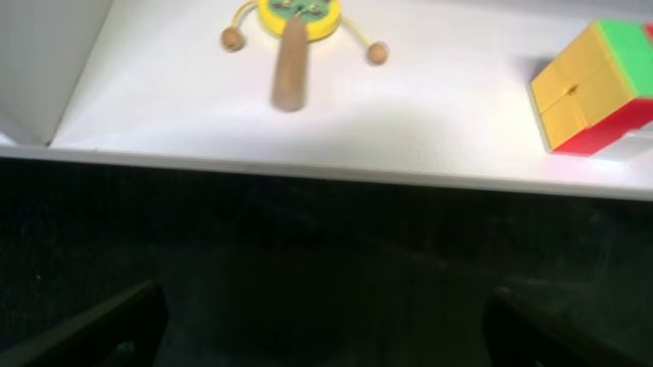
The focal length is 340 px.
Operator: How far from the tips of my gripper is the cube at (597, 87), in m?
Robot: The cube at (597, 87) is 0.160 meters away.
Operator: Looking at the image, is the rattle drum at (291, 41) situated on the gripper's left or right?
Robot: Should be left.
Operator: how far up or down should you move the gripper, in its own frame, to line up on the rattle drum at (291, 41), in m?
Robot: The gripper should go 0.057 meters up.
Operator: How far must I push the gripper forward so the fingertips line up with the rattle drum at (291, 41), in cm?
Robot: Roughly 13.0 centimeters ahead of the tips.
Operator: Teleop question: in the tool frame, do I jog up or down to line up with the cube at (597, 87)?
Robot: You'd move up.
